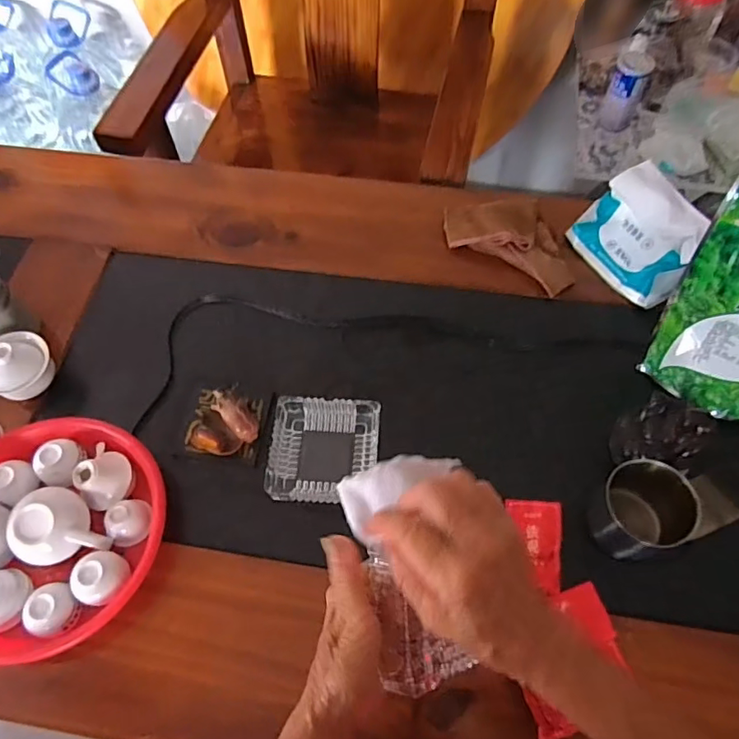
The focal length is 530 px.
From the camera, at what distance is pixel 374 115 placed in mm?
1437

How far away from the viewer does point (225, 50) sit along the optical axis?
142.8 cm

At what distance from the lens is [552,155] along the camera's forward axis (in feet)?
5.576

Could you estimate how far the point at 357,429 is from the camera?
0.637 metres

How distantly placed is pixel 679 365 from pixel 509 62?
1.131 m

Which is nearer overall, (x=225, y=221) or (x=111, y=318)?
(x=111, y=318)

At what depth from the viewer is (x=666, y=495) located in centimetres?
54.3

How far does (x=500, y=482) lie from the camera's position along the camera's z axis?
0.626 m

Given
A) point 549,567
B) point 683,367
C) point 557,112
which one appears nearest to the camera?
point 549,567

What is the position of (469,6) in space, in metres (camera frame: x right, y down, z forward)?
(0.209, -0.751, 1.209)

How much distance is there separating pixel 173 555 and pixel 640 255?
680mm

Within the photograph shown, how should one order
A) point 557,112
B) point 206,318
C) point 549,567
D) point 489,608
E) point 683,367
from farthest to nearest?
point 557,112 → point 206,318 → point 683,367 → point 549,567 → point 489,608

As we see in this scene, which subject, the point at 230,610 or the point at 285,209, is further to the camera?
the point at 285,209

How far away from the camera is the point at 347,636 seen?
0.309 metres

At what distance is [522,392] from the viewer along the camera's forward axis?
0.656 meters

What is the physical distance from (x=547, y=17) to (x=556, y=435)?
1.202m

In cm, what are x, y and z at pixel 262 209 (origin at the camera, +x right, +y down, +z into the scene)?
(-16.0, -23.3, 82.4)

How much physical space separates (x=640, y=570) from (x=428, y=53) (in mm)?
1404

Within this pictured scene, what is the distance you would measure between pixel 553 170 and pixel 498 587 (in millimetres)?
1685

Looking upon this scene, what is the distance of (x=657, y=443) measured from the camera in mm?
572

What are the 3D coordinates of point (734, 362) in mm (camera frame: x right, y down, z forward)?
(403, -4, 598)

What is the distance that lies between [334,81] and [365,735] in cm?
139.0

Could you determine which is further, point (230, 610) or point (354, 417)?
point (354, 417)
